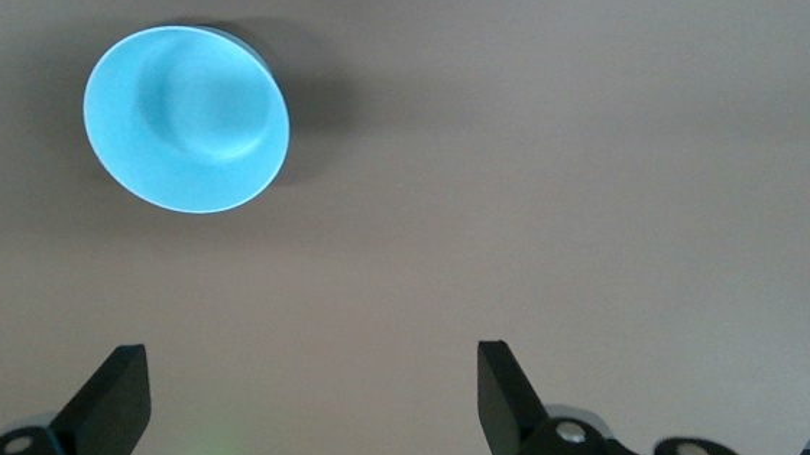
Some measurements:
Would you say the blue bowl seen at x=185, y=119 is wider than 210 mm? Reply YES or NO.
NO
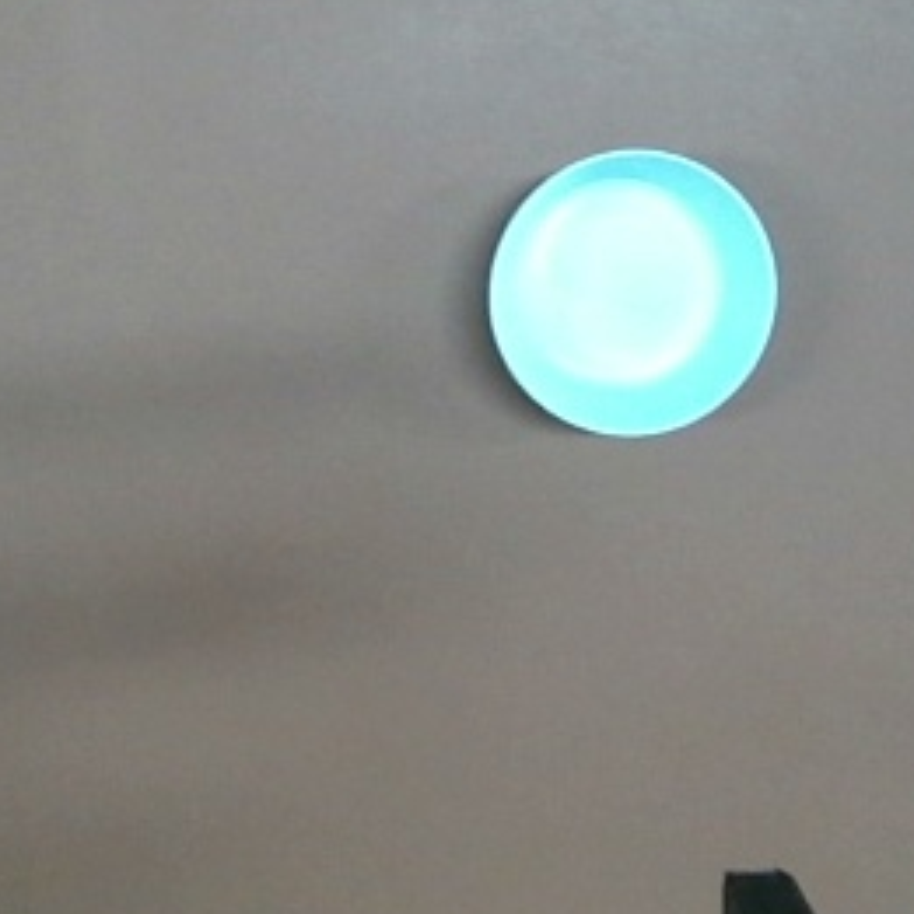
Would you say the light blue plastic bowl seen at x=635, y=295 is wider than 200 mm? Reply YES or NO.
NO
